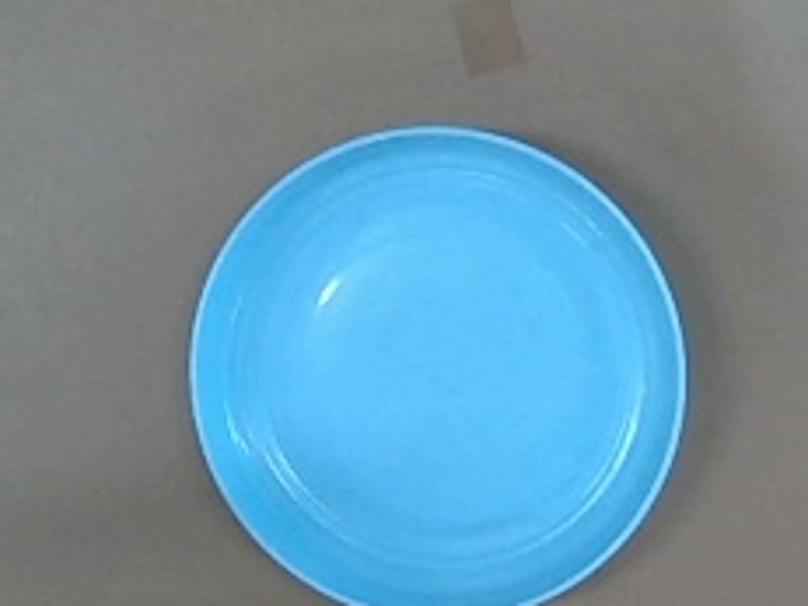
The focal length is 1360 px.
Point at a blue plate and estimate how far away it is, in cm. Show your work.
Pixel: (438, 334)
Endpoints: (190, 374), (683, 374)
Span in the image = 683 − 190 = 493 px
Actual span ≈ 19.8 cm
Depth = focal length × actual span ÷ span in the image = 1360 × 19.8 ÷ 493 = 54.6 cm
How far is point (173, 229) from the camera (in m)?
0.561
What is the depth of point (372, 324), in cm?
55.5
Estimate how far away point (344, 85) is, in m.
0.550
